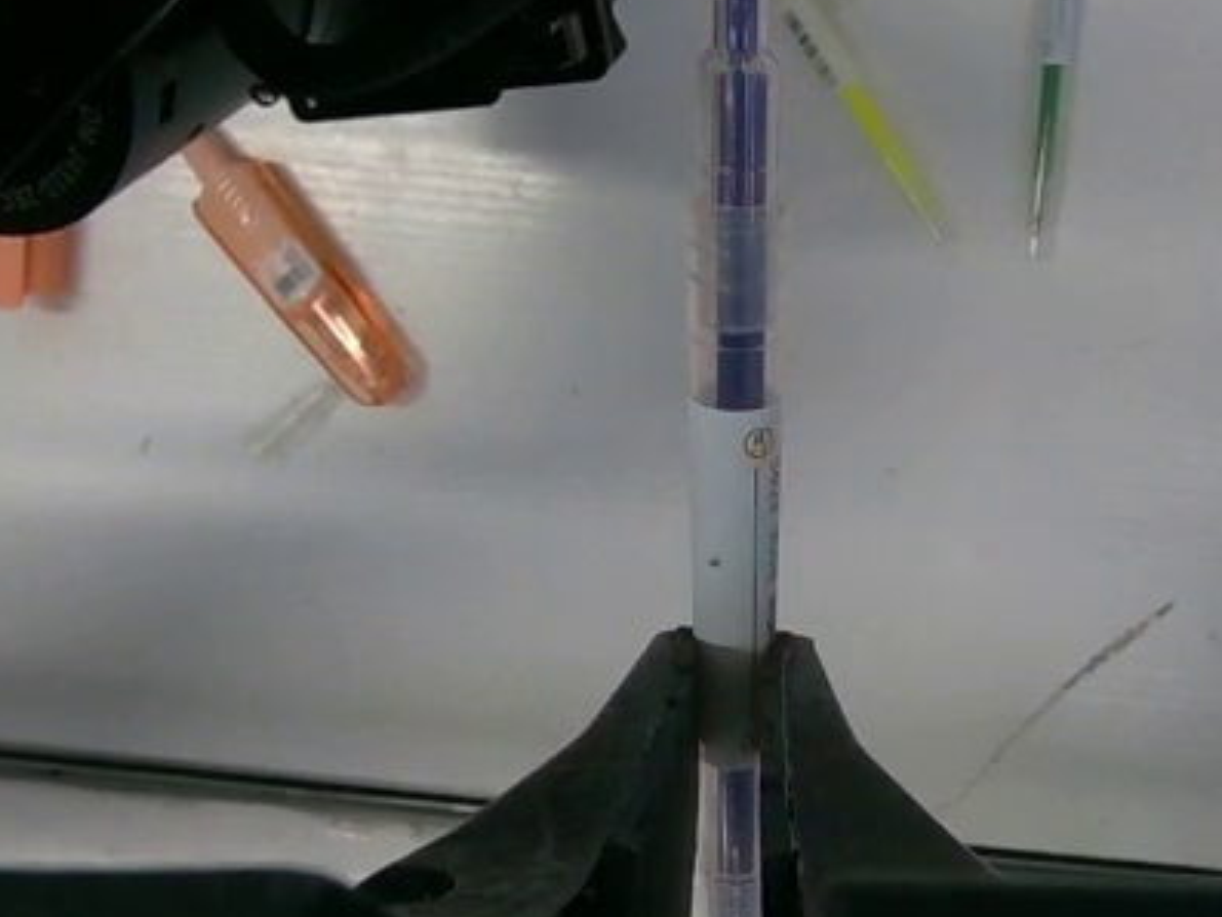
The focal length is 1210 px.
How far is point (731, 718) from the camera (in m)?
0.119
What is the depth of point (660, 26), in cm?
35.0
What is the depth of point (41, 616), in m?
0.408
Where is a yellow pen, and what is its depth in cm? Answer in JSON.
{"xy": [832, 56], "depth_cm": 34.6}
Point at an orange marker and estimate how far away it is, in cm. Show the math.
Location: (272, 232)
Edges: (263, 298), (334, 239)
Apparent size = sqrt((334 - 263)^2 + (298 - 239)^2) = 92 px
Actual size: about 2.8 cm
Depth = focal length * actual size / apparent size = 1210 * 2.8 / 92 = 36.8 cm
